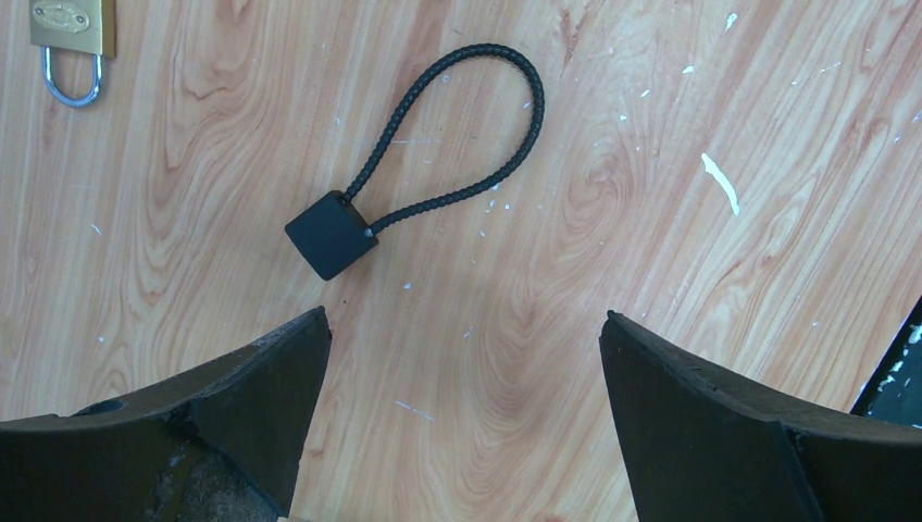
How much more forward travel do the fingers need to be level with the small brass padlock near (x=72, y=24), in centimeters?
Around 14.7 cm forward.

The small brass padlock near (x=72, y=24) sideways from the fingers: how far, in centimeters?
About 18.8 cm to the left.

